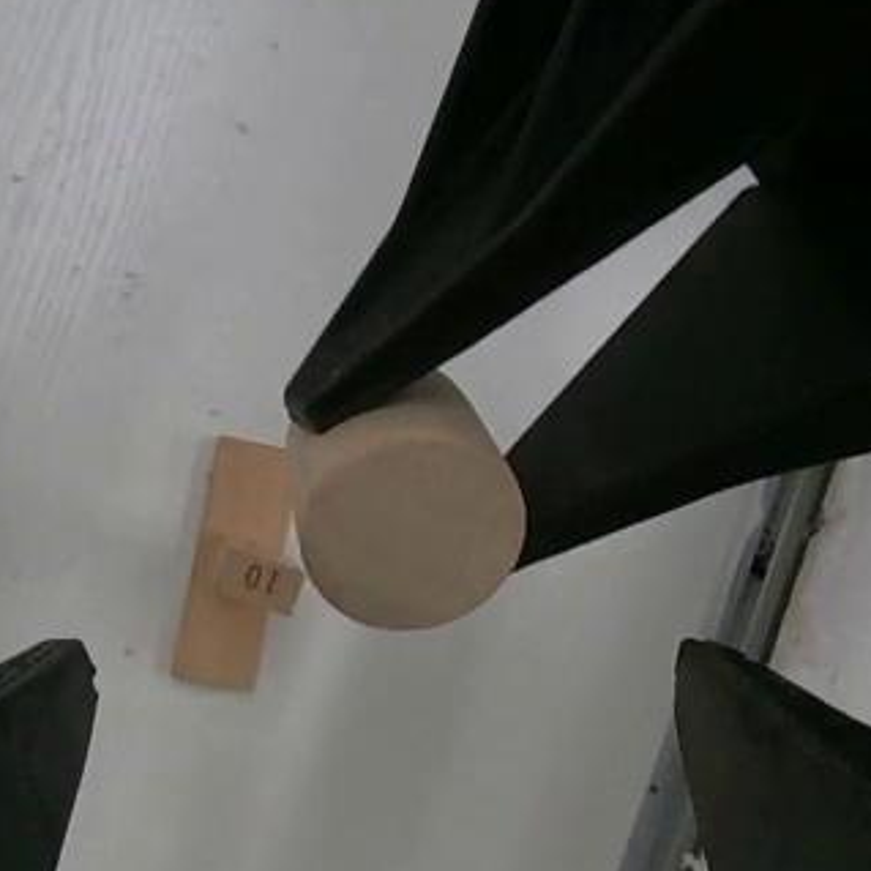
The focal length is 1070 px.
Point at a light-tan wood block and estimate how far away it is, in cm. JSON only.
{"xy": [405, 492], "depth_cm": 13.8}
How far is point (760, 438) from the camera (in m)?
0.136
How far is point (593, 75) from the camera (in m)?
0.128
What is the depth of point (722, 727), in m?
0.126
